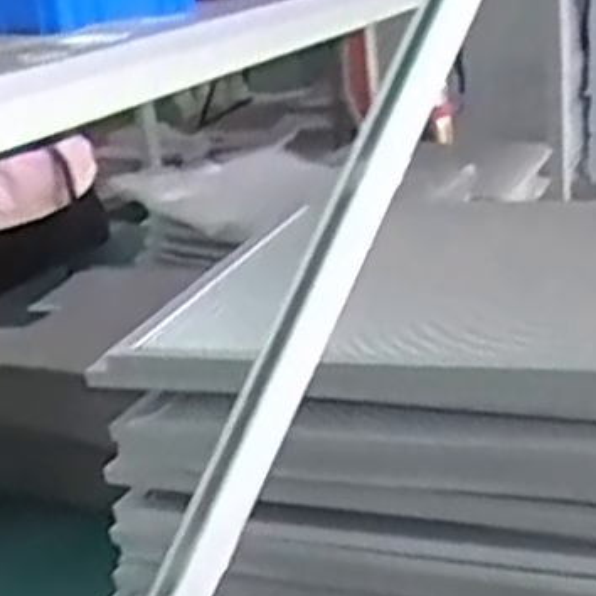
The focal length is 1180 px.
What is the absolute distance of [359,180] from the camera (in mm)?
306

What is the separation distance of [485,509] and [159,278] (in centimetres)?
83.4

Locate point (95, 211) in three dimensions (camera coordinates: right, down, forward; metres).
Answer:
(-0.321, -0.136, 1.925)

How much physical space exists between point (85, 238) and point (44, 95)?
335 mm

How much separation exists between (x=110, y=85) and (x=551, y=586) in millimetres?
1146

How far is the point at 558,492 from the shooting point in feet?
1.807

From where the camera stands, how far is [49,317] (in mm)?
1283

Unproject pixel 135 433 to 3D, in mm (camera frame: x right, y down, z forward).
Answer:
(-88, 74, 645)

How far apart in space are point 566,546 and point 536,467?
4.5 centimetres

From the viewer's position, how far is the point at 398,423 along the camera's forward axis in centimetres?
59.5

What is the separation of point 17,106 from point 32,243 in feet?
0.864

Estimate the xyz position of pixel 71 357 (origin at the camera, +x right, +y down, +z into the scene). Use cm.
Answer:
(-23.9, 6.4, 127.7)

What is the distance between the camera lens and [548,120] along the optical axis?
1763mm

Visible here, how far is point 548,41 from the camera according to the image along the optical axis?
1.688 m

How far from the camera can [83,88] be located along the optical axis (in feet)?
5.195

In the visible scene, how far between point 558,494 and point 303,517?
0.139 meters

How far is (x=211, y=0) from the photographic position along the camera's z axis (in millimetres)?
1154

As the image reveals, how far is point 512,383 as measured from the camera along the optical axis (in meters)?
0.555
